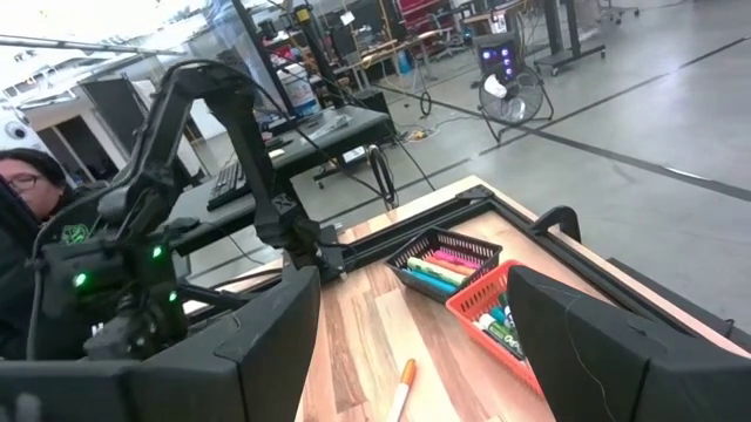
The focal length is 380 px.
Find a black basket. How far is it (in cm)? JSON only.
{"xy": [478, 251], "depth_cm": 57.7}
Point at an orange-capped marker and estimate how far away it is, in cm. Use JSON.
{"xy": [407, 374], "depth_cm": 45.7}
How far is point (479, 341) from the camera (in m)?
0.473
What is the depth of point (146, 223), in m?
0.460
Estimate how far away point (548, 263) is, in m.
0.549
